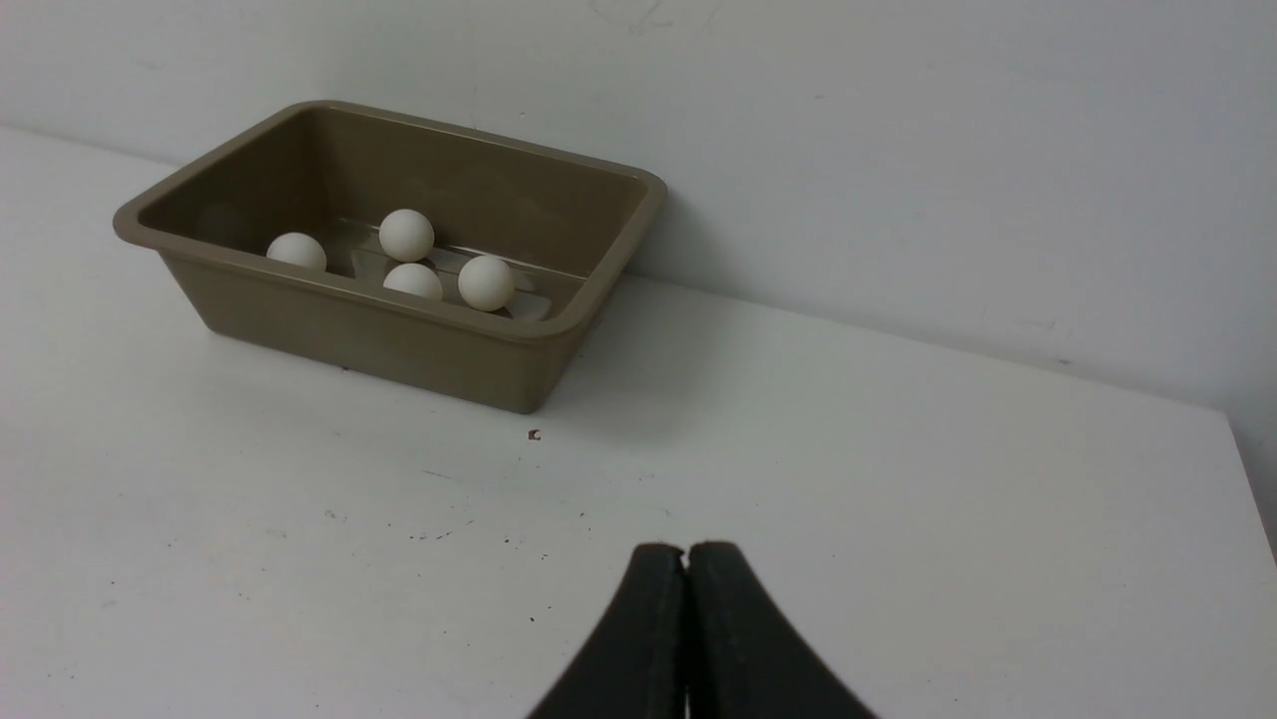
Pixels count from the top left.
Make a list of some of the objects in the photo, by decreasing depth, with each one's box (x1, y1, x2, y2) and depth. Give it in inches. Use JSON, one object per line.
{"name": "brown plastic bin", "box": [114, 102, 666, 412], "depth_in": 26.7}
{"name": "white ball", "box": [378, 209, 435, 263], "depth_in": 26.5}
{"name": "white ball", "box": [266, 232, 326, 271], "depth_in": 25.1}
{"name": "white ball", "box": [458, 256, 515, 312], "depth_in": 25.1}
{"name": "white ball", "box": [383, 264, 443, 301], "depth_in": 24.7}

